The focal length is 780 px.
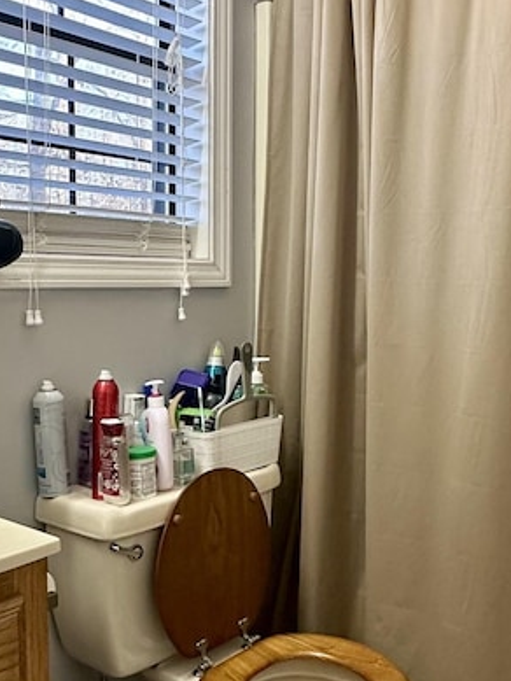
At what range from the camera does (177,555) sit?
1.56 metres

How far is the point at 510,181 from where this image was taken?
59.7 inches

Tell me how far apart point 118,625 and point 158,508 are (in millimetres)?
235

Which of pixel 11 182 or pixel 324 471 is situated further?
pixel 324 471

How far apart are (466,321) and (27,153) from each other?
95 centimetres

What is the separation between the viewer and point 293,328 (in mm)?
1949

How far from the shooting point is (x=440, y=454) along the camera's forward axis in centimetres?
166

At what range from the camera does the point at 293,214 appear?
6.29ft

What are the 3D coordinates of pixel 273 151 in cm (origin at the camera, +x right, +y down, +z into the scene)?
(5, -47, 196)

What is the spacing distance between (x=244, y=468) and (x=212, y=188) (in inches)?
26.6

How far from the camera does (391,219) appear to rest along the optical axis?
169 cm

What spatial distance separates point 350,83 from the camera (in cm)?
178

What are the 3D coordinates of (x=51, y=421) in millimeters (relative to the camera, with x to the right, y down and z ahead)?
(-390, 157, 1544)

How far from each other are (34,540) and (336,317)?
93cm

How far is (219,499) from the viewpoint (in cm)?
164

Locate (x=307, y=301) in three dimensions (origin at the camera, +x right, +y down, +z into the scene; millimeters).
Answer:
(128, -92, 1869)

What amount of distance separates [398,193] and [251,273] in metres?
0.49

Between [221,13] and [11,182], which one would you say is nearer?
[11,182]

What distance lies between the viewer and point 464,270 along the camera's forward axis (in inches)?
63.2

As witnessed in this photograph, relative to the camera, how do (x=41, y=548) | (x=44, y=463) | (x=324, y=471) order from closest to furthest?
(x=41, y=548) → (x=44, y=463) → (x=324, y=471)

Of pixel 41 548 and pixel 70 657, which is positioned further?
pixel 70 657

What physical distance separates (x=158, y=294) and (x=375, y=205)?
531 millimetres

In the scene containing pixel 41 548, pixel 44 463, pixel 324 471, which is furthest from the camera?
pixel 324 471
